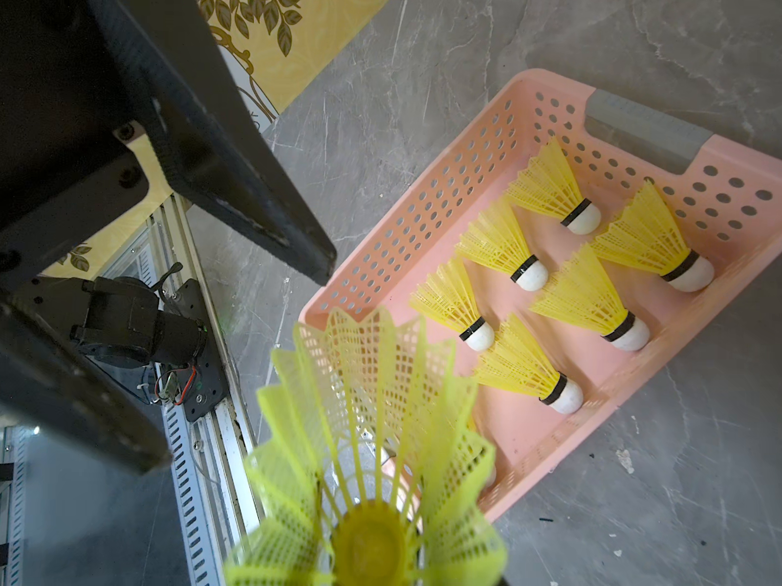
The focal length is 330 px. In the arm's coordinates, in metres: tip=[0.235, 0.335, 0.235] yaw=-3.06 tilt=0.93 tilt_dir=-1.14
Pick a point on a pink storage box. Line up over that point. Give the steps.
Pink storage box: at (745, 202)
Where the gripper would land: (476, 456)
Offset right in the picture ≈ 0.187 m
Offset up in the picture ≈ 0.140 m
Picture right, in the arm's axes = (cos(yaw), sin(yaw)) = (cos(-3.06), sin(-3.06)) = (-0.997, -0.082)
Picture up, in the arm's axes = (-sin(yaw), cos(yaw)) = (0.082, -0.997)
Move = offset right × picture right + offset up × picture up = 0.187 × (-0.997, -0.082) + 0.140 × (0.082, -0.997) = (-0.175, -0.155) m
New position = tip + move = (0.235, 0.335) + (-0.175, -0.155) = (0.060, 0.180) m
Distance to move = √((-0.175)² + (-0.155)²) = 0.234 m
Lined up before moving (within 0.02 m)? 0.234 ≥ 0.02, so no
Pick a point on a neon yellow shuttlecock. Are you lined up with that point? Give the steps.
Neon yellow shuttlecock: at (641, 240)
Where the gripper would land: (476, 456)
Offset right in the picture ≈ 0.141 m
Offset up in the picture ≈ 0.141 m
Picture right, in the arm's axes = (cos(yaw), sin(yaw)) = (cos(-3.06), sin(-3.06)) = (-0.997, -0.082)
Picture up, in the arm's axes = (-sin(yaw), cos(yaw)) = (0.082, -0.997)
Move = offset right × picture right + offset up × picture up = 0.141 × (-0.997, -0.082) + 0.141 × (0.082, -0.997) = (-0.129, -0.152) m
New position = tip + move = (0.235, 0.335) + (-0.129, -0.152) = (0.106, 0.183) m
Distance to move = √((-0.129)² + (-0.152)²) = 0.199 m
Lined up (within 0.02 m)? 0.199 ≥ 0.02, so no
